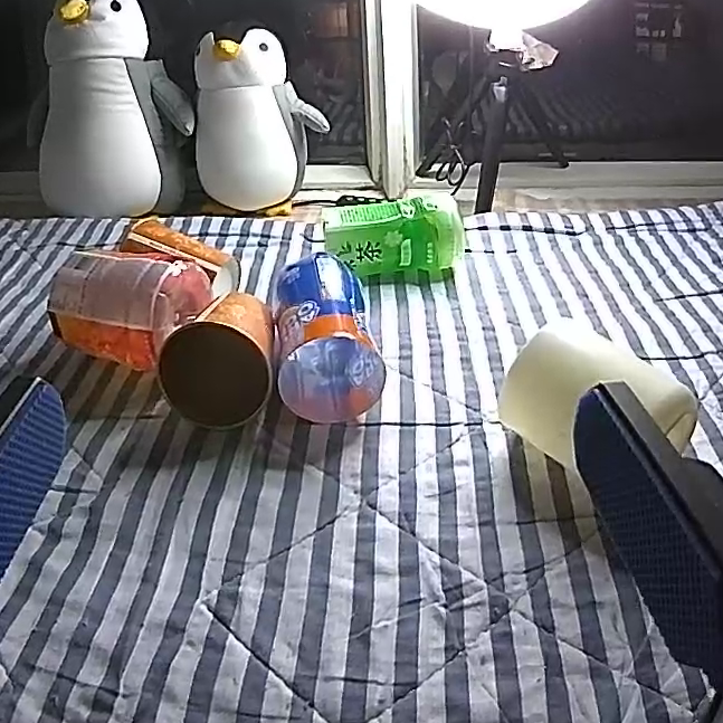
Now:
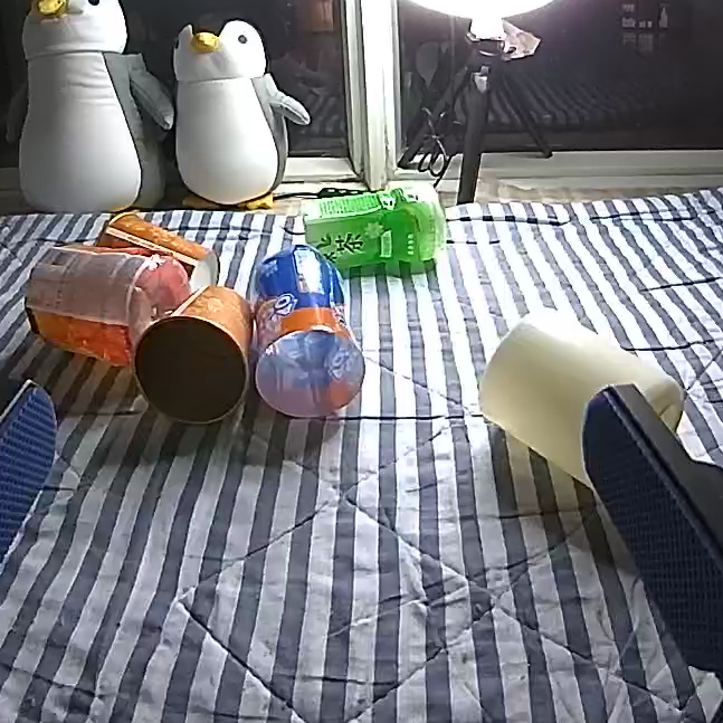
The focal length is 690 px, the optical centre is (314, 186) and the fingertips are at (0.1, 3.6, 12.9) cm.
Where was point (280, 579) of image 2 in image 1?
[302, 581]
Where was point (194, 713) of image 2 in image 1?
[217, 712]
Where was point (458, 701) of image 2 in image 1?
[476, 702]
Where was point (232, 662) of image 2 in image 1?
[255, 662]
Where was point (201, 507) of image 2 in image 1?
[224, 511]
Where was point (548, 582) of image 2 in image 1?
[564, 587]
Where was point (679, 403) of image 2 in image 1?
[693, 413]
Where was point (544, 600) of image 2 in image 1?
[561, 604]
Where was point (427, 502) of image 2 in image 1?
[446, 507]
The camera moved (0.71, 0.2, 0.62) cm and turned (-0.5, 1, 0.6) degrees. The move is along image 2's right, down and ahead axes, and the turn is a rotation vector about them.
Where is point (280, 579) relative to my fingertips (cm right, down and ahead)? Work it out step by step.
In image 1: (302, 581)
Lens distortion: too large to triangulate
Estimated depth ≈ 28.5 cm
Right of the camera ≈ -1.6 cm
Down from the camera ≈ 18.4 cm
Offset = (right, down, depth) − fingertips = (-1.6, 18.4, 28.5) − (0.1, 3.6, 12.9) = (-1.7, 14.8, 15.6) cm
Would the fingertips close on that exact spot? no
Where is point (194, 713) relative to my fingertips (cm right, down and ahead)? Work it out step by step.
In image 1: (217, 712)
Lens distortion: too large to triangulate
Estimated depth ≈ 21.4 cm
Right of the camera ≈ -4.8 cm
Down from the camera ≈ 21.2 cm
Offset = (right, down, depth) − fingertips = (-4.8, 21.2, 21.4) − (0.1, 3.6, 12.9) = (-4.9, 17.6, 8.5) cm
Would the fingertips close on that exact spot? no
